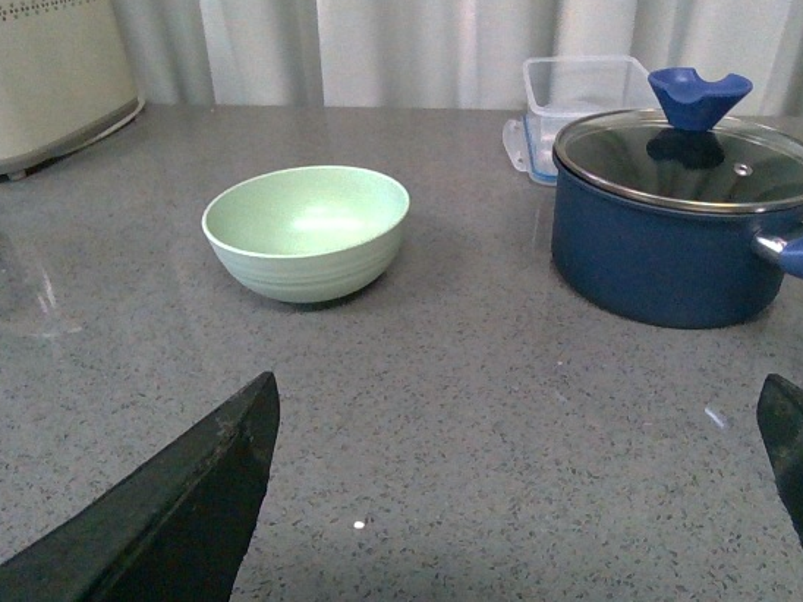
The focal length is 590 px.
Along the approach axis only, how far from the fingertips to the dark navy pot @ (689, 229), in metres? 0.217
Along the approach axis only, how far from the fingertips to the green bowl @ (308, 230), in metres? 0.324
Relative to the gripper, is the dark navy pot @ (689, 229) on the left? no
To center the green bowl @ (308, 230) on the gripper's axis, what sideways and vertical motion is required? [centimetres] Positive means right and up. (-12.6, -13.8)
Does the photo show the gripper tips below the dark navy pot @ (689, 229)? yes
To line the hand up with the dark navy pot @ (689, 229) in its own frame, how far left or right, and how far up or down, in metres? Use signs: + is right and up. (0.121, -0.081)
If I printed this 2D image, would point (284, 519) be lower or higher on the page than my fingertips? lower
